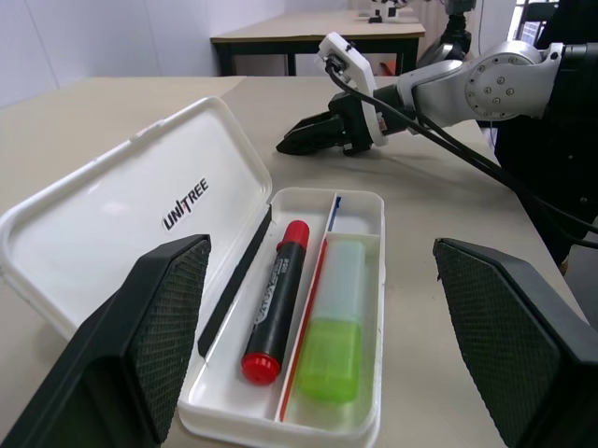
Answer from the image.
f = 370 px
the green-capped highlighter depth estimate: 186 mm
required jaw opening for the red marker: 18 mm
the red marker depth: 206 mm
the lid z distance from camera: 177 mm
